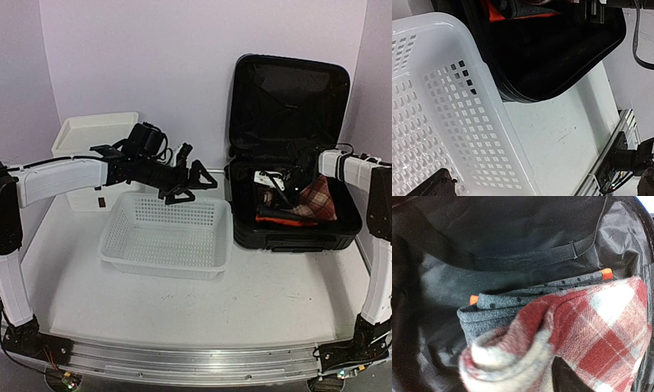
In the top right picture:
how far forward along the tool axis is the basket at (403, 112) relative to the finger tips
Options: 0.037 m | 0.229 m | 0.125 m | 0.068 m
0.125 m
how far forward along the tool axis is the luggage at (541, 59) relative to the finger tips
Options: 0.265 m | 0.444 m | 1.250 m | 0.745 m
0.265 m
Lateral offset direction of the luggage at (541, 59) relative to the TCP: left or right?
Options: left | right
left
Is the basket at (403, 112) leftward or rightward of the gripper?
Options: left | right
left
